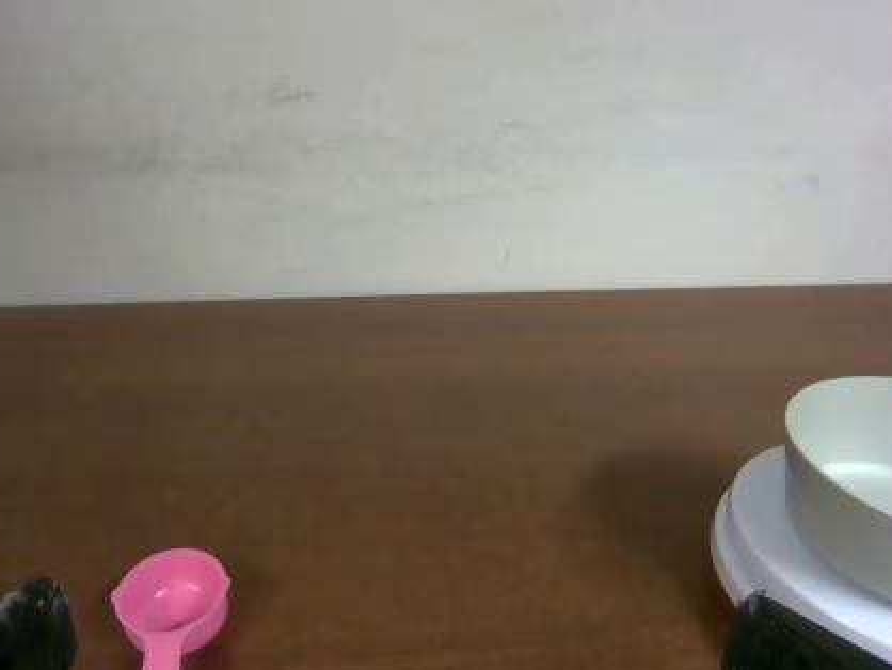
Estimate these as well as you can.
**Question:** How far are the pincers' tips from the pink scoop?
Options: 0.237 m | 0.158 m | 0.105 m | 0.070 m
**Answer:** 0.237 m

